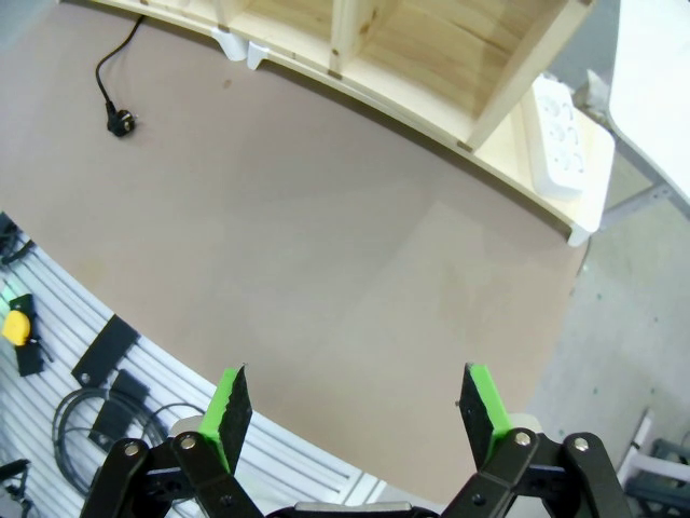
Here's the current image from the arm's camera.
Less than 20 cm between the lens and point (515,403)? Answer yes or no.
No
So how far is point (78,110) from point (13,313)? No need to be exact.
Around 38 cm
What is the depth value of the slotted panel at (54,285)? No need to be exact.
Around 57 cm
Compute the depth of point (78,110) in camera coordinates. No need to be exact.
Around 50 cm
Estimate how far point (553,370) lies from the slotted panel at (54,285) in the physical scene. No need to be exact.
Around 162 cm
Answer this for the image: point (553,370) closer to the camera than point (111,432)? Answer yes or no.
No
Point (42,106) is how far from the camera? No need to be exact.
Around 49 cm
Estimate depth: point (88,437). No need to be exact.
Around 52 cm
